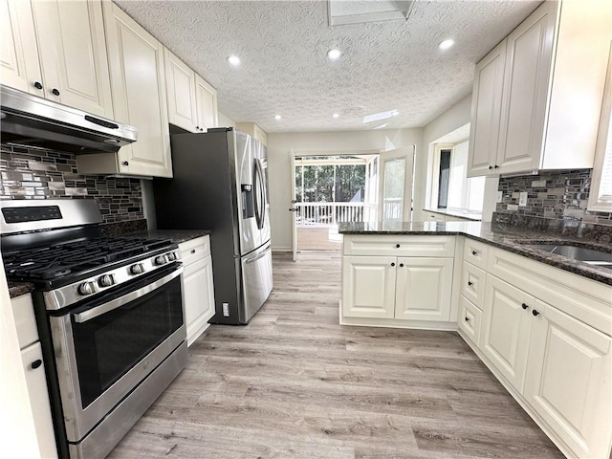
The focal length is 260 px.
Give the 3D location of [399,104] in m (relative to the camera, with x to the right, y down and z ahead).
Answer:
(1.22, -1.63, 3.37)

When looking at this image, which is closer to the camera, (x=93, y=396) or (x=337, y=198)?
(x=93, y=396)

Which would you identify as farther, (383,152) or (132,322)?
(383,152)

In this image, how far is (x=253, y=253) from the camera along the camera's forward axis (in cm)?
254

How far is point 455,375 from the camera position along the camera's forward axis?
1720 mm

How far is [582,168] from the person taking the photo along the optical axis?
1.69 metres

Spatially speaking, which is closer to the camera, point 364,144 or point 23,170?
point 23,170

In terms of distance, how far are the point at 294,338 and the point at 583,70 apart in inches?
105

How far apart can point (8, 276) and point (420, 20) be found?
8.53 feet

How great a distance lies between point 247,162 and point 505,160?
213 centimetres

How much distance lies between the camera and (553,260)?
1.21 meters

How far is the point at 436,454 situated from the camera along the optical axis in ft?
3.99

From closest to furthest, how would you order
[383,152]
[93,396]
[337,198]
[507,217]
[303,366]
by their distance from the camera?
[93,396] < [303,366] < [507,217] < [383,152] < [337,198]

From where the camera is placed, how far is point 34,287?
0.97 meters

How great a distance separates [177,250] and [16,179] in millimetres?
893

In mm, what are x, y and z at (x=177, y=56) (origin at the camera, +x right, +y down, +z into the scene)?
(-1098, -1473, 2199)

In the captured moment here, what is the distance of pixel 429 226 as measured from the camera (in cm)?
239

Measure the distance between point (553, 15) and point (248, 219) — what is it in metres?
2.50

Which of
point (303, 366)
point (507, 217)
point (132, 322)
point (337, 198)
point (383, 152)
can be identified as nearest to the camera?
point (132, 322)

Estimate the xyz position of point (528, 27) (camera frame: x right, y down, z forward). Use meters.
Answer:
(1.50, -1.36, 1.74)

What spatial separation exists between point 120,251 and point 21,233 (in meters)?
0.56

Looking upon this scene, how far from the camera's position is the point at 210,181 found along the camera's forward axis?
220 cm

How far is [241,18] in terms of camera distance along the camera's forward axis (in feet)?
5.64
